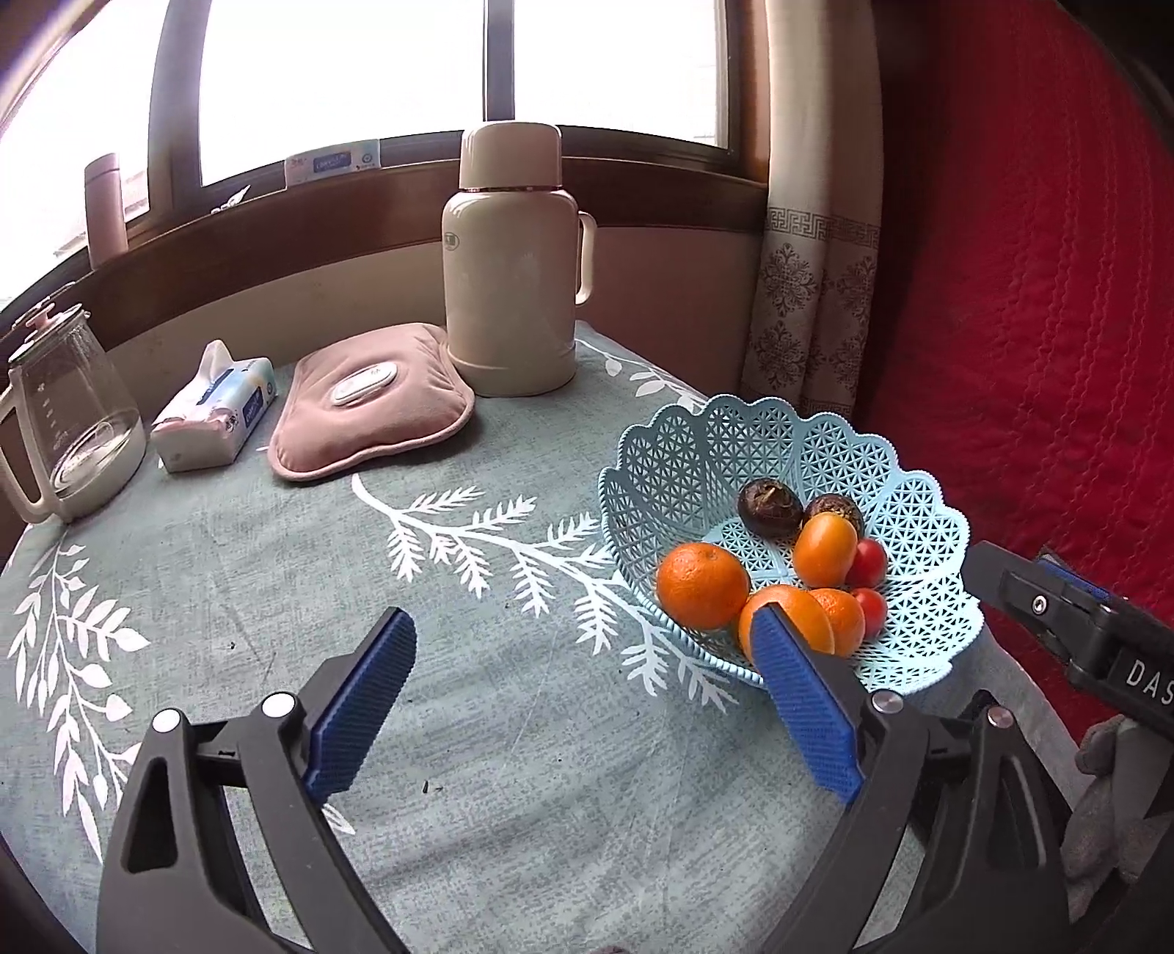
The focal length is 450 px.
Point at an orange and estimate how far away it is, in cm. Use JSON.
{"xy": [703, 584], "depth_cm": 17.4}
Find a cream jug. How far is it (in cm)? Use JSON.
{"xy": [515, 253], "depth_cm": 32.8}
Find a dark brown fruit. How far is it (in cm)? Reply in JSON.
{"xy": [768, 505], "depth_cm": 24.8}
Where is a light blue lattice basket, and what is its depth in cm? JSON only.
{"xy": [679, 475], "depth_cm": 27.2}
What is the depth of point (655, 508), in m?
0.252
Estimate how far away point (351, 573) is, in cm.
22.8
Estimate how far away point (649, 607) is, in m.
0.162
